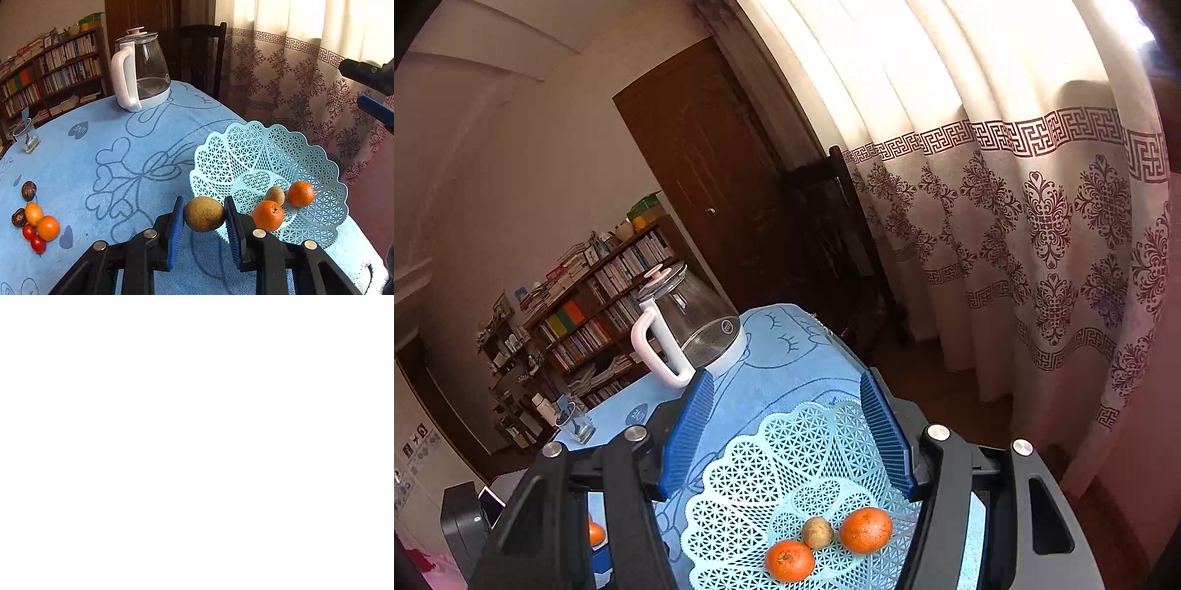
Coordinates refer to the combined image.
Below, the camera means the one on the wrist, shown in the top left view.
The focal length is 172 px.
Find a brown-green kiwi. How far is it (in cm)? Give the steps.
Pixel: (204, 214)
Opposite edges: (204, 196), (204, 232)
Apparent size = 232 − 196 = 36 px
Physical size ≈ 2.3 cm
Distance from the camera = focal length × physical size ÷ apparent size = 172 × 2.3 ÷ 36 = 11.0 cm
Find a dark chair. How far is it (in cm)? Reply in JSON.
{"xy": [198, 57], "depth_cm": 108.6}
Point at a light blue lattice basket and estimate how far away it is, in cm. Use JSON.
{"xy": [229, 146], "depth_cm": 25.6}
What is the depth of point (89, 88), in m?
1.446
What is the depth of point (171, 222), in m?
0.085
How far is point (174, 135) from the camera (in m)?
0.315
